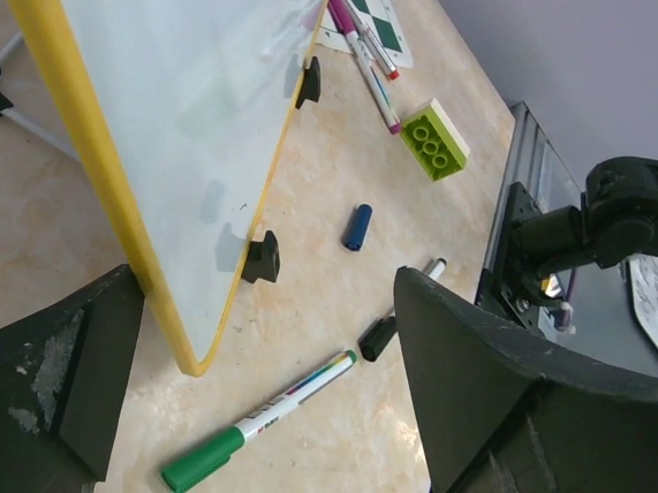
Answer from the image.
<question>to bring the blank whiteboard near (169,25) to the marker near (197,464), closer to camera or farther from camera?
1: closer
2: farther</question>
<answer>2</answer>
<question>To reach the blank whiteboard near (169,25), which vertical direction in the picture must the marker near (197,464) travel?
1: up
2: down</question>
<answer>1</answer>
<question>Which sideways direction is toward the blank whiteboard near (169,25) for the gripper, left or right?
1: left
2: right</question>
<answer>1</answer>
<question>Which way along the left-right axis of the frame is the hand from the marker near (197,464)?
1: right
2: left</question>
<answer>1</answer>
